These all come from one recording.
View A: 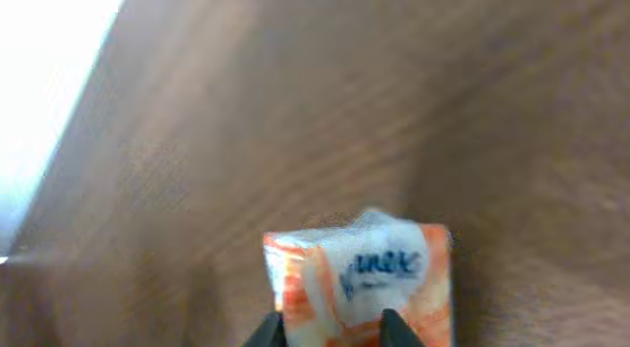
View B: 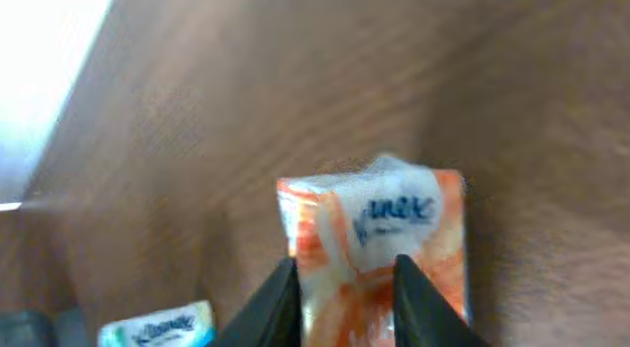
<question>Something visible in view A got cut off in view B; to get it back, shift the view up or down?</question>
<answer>up</answer>
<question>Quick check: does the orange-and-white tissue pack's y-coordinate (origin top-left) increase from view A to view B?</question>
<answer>no</answer>
